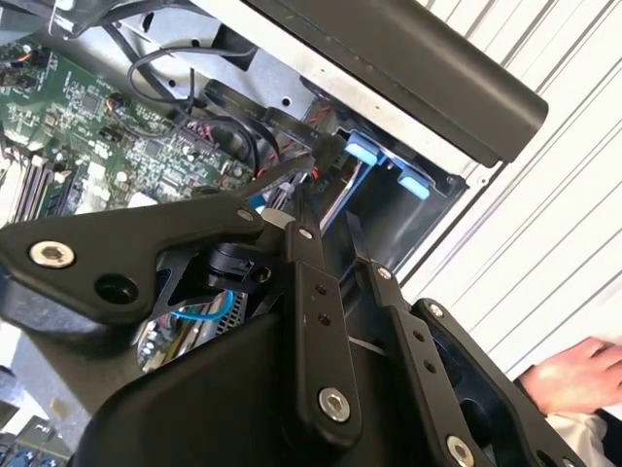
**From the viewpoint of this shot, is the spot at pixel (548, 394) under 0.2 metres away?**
no

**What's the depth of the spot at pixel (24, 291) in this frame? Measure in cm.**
6

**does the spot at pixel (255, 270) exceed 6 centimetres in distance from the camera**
yes

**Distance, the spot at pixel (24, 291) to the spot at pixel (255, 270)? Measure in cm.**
6

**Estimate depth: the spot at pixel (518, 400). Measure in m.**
0.09

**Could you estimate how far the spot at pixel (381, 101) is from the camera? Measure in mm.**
165

